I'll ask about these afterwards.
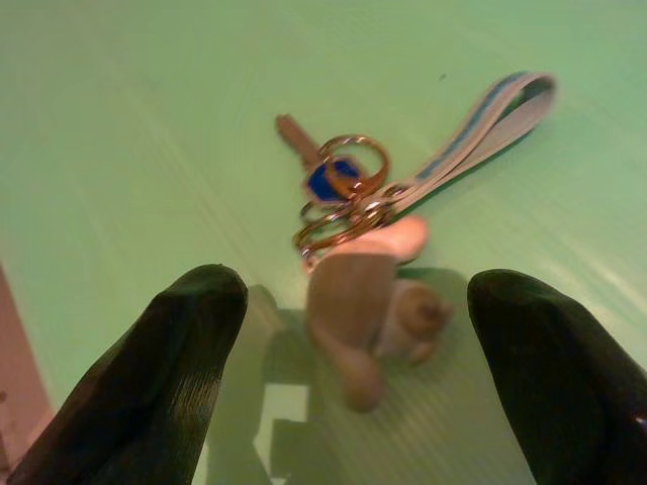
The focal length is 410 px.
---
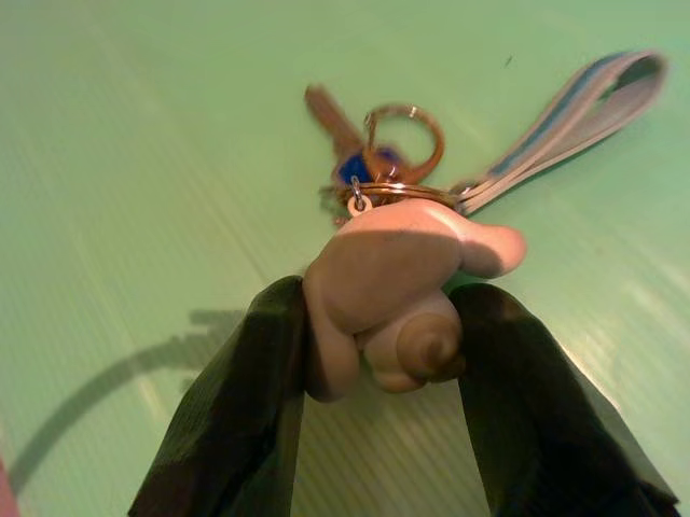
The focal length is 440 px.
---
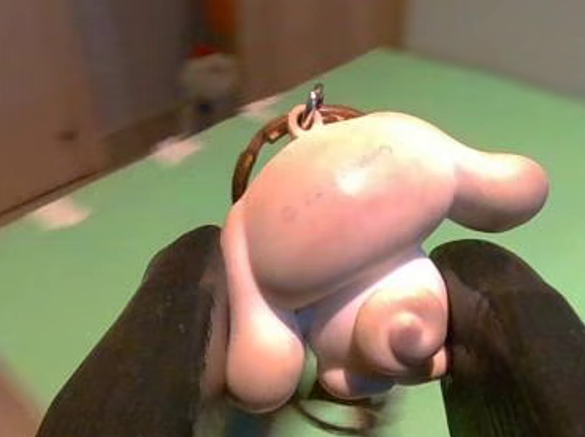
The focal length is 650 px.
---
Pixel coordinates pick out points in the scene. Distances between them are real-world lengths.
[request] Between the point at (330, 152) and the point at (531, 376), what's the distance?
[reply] 0.037 m
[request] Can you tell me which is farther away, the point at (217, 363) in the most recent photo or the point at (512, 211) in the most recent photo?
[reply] the point at (512, 211) in the most recent photo
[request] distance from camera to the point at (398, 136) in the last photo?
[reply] 0.100 m
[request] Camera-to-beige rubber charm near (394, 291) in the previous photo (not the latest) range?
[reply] 0.082 m
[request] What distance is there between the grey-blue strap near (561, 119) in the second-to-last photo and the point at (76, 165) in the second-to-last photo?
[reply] 0.164 m
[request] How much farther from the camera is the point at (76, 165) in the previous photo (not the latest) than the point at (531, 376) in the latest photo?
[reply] 0.095 m
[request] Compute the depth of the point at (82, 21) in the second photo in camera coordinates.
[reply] 0.194 m
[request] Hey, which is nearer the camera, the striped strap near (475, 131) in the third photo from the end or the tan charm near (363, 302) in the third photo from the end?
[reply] the tan charm
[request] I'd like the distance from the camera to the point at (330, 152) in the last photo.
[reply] 0.086 m
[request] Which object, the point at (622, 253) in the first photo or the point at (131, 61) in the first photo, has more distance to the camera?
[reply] the point at (131, 61) in the first photo
